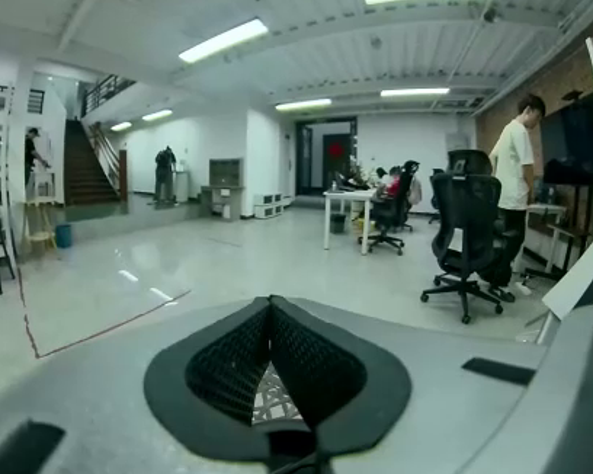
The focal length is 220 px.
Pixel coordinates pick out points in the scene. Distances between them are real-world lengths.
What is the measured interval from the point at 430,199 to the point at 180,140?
243.67 inches

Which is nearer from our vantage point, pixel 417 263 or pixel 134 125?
pixel 417 263

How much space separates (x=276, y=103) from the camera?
13.806ft

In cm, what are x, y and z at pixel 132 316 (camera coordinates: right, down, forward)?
(-107.9, 59.6, 126.7)

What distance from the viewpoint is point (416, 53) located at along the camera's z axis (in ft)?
7.943

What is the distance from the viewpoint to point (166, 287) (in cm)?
169.9

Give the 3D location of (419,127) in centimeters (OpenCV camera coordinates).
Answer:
(310.4, -252.9, 470.5)

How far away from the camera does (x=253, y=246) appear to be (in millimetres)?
2924

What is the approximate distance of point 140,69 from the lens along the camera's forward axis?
229.0cm

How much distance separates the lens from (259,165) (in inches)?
175.24

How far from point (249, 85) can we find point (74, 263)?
13.786 feet

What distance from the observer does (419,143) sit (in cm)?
481.3

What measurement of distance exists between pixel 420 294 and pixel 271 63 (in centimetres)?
373.4

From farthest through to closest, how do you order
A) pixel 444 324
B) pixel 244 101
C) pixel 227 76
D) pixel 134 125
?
1. pixel 134 125
2. pixel 244 101
3. pixel 227 76
4. pixel 444 324

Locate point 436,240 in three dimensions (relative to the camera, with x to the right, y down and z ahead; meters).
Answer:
(1.082, 0.063, 1.621)

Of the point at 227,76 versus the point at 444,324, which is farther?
the point at 227,76

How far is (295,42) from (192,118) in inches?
122.96

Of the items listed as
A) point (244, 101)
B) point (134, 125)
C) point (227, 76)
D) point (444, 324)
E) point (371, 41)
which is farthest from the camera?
point (134, 125)

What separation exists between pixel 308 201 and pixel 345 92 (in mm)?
3123

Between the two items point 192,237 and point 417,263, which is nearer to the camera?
point 417,263

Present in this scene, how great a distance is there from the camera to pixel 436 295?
1.803 metres

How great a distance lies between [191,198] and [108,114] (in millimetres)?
3185

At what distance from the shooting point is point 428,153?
4.813 metres
